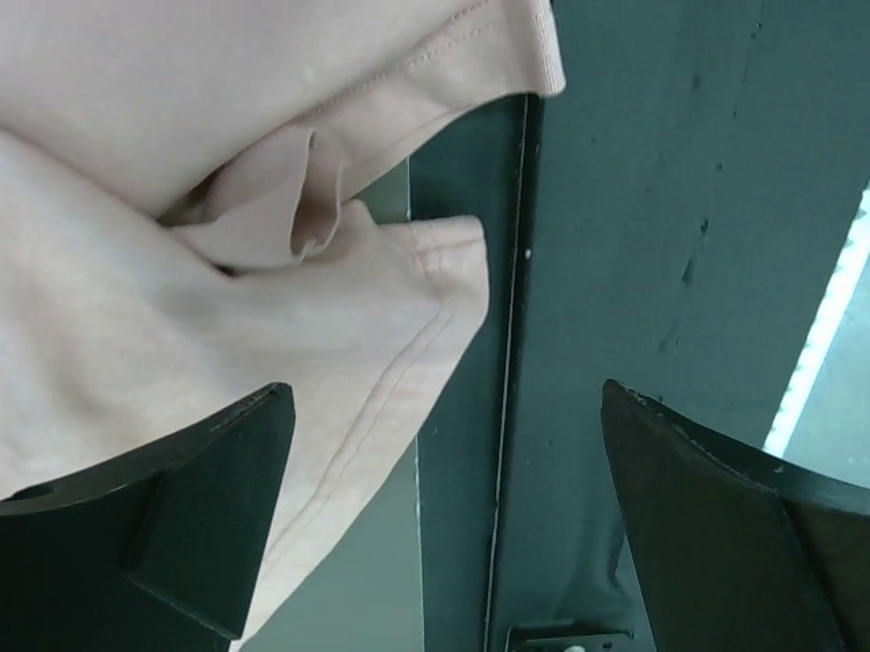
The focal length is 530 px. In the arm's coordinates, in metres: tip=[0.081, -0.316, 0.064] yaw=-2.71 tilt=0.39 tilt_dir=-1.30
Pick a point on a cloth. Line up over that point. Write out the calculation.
Cloth: pixel (231, 122)
Spot straight below the gripper: (437, 314)
Gap right in the image: about -0.056 m
Gap up in the image: about 0.070 m
Image right, in the arm's axes = (cos(yaw), sin(yaw)) = (cos(-2.71), sin(-2.71)) = (-0.908, -0.418)
Image up, in the arm's axes = (-sin(yaw), cos(yaw)) = (0.418, -0.908)
Move = gap right * image right + gap up * image up = -0.056 * (-0.908, -0.418) + 0.070 * (0.418, -0.908) = (0.080, -0.040) m
New position = tip + move = (0.081, -0.316) + (0.080, -0.040) = (0.161, -0.356) m
Distance to move = sqrt(0.080^2 + (-0.040)^2) = 0.089 m
Lined up before moving (within 0.02 m)? 0.089 >= 0.02, so no
